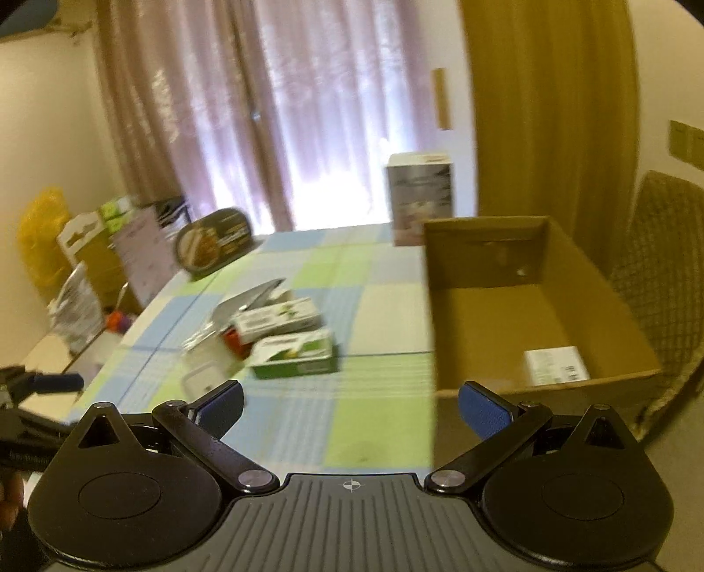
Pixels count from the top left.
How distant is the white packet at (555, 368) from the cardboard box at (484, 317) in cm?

16 cm

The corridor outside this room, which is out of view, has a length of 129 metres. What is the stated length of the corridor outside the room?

129 metres.

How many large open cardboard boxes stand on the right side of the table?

There is one large open cardboard box.

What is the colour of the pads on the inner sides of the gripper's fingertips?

Blue.

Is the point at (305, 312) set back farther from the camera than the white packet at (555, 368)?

yes

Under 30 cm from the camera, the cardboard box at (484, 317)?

no

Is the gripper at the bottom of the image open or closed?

The gripper is open.

